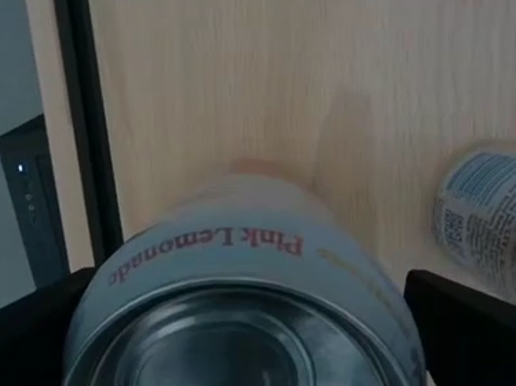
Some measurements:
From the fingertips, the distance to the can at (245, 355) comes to 1.5 inches.
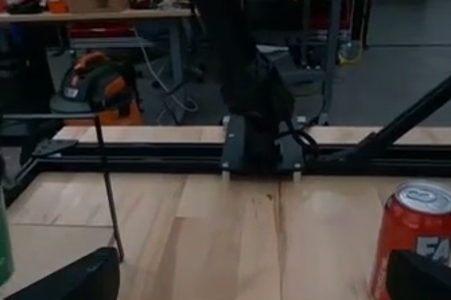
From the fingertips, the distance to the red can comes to 12.1 inches.
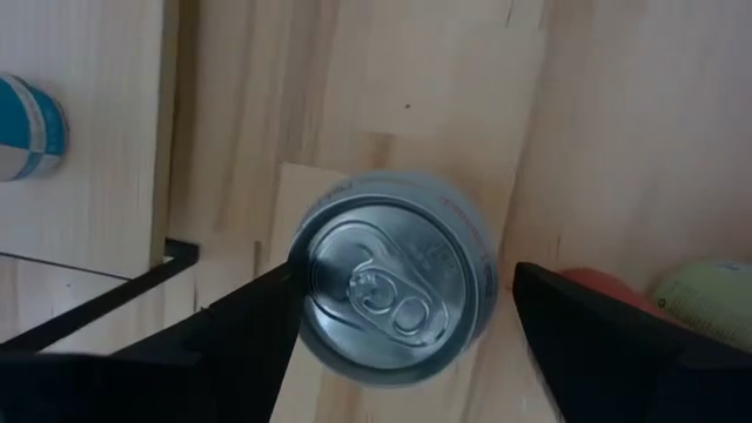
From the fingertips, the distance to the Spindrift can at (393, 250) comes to 0.5 inches.
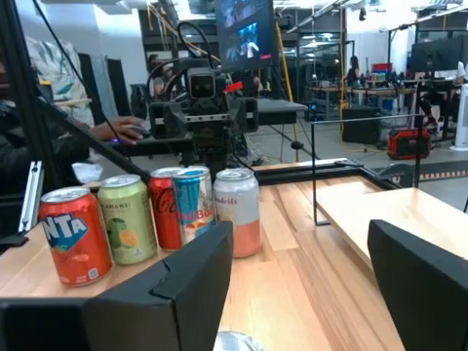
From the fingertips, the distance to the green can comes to 15.2 inches.
